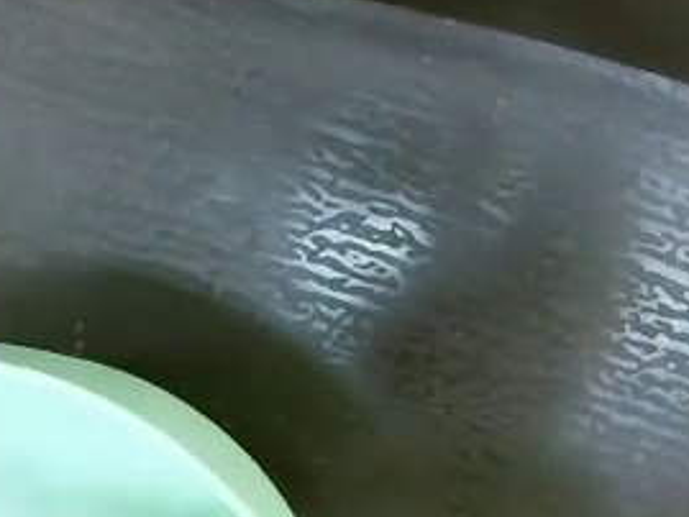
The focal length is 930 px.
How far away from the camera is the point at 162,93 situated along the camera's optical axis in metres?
0.17

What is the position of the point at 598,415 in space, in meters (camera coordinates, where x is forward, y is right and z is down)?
(0.170, 0.048, 0.029)

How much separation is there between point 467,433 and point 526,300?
28mm

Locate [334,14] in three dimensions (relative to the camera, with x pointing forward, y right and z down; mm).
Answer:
(164, -2, -44)

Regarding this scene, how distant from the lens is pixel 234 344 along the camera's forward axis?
0.578 feet

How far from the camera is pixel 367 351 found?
173 mm

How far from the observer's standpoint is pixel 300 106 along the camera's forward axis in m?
0.17

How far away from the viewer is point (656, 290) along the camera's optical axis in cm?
16.5

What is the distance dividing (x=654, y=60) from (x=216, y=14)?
0.08m

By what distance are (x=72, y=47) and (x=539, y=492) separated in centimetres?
12.4

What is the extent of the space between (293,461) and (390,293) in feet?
0.13

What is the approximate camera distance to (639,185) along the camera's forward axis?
0.16 metres

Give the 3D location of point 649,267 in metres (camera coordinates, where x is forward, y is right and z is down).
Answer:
(0.165, 0.056, 0.001)

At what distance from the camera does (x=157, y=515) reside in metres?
0.15

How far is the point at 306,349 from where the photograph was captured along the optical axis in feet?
0.57

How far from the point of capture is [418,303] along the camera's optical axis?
17.1 centimetres

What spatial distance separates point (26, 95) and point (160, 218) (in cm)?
3.7
